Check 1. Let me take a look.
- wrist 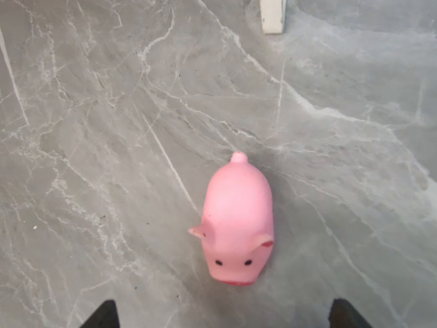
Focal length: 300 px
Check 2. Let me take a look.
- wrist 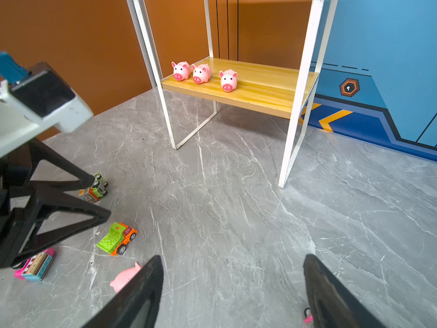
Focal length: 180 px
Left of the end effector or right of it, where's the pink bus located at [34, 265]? Left
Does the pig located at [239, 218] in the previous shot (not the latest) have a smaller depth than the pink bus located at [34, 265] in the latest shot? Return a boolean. True
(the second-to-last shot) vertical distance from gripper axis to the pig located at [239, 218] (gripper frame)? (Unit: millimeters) 11 mm up
